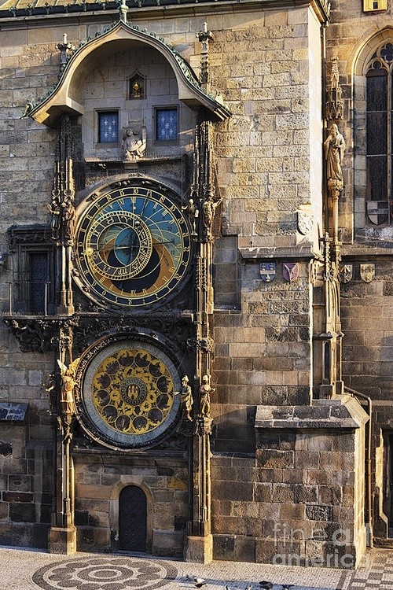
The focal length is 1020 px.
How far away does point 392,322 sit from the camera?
741 inches

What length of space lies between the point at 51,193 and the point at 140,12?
11.7 ft

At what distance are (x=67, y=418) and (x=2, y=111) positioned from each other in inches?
226

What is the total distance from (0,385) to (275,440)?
206 inches

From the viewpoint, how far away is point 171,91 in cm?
1798

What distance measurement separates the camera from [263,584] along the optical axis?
1603 cm

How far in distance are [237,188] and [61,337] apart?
13.3 ft

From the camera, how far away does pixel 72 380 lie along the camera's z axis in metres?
18.0

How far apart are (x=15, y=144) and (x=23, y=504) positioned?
6.55 m

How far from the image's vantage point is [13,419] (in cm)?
1850

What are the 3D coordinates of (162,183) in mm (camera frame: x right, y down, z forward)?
(-596, -1938, 17812)

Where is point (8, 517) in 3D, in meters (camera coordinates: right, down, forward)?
(-3.43, 4.04, 18.62)

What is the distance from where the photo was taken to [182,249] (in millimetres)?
17766

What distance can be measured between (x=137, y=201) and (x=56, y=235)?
156cm

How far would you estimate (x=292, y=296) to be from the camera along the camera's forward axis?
690 inches

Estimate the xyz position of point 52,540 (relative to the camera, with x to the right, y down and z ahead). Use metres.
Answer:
(-2.53, 4.30, 17.97)

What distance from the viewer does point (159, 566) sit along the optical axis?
56.5 ft

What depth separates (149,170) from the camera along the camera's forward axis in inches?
711
